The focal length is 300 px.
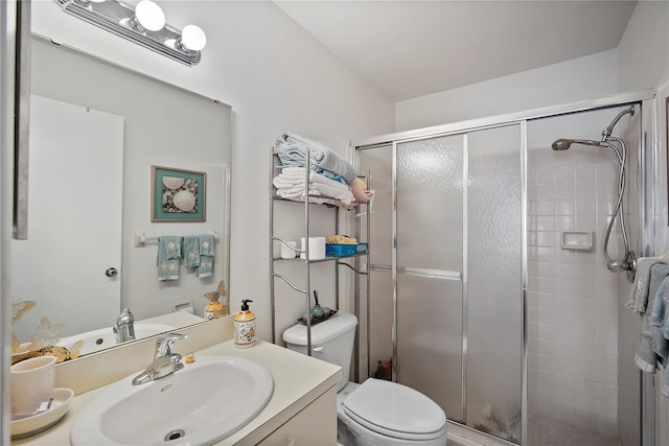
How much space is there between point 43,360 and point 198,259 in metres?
0.50

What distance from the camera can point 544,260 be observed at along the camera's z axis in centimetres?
210

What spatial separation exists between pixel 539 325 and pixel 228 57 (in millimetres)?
2502

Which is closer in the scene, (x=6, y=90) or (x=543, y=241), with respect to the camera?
(x=6, y=90)

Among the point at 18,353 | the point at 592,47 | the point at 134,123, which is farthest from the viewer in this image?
the point at 592,47

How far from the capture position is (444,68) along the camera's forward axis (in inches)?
83.1

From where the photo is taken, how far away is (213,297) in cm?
121

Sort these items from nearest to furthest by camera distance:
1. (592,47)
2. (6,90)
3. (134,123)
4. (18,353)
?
(6,90)
(18,353)
(134,123)
(592,47)

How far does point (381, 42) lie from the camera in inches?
71.0

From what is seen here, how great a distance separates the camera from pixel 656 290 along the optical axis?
100 cm

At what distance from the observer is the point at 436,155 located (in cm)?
183

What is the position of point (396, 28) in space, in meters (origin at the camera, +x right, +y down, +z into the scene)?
(0.35, -1.08, 1.68)

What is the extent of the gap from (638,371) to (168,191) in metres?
2.26

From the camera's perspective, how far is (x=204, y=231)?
118 centimetres

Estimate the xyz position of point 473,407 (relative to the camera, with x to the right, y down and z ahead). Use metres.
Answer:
(0.80, 1.06, 1.73)

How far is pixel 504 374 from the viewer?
164 centimetres

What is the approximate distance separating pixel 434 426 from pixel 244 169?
4.43 ft

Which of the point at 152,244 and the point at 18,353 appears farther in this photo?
the point at 152,244

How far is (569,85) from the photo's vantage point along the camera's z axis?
2.02 m

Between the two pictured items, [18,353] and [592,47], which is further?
[592,47]

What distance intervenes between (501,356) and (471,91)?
6.24 feet

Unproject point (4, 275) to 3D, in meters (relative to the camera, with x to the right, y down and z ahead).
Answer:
(-0.31, 0.05, 0.28)

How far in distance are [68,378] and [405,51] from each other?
2194 mm
